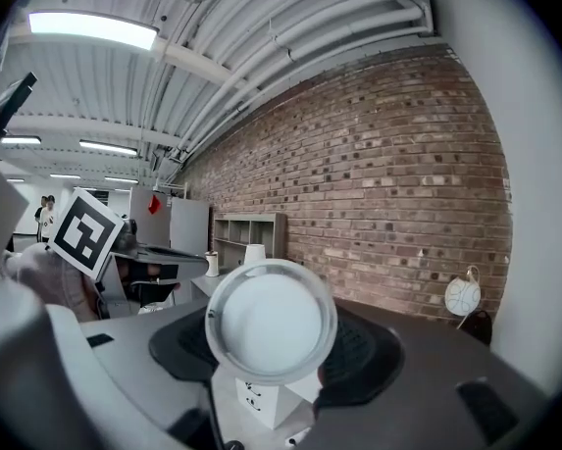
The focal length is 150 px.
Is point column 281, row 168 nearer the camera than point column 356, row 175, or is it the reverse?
Point column 356, row 175.
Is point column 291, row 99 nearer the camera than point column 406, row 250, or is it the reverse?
Point column 406, row 250.
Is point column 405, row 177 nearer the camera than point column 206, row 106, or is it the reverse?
Point column 405, row 177.
